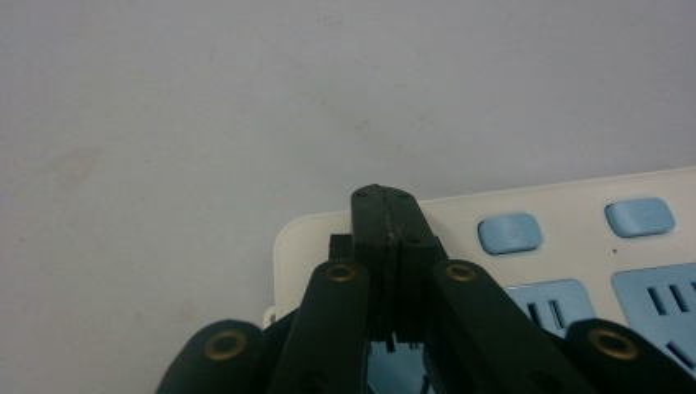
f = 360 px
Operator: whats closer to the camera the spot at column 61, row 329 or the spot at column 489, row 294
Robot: the spot at column 489, row 294
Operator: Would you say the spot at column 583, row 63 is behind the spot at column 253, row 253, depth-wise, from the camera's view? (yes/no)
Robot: yes
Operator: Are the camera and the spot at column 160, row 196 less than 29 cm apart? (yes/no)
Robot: yes
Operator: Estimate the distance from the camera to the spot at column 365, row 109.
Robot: 16.8 cm
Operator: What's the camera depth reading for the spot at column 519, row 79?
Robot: 17.2 cm
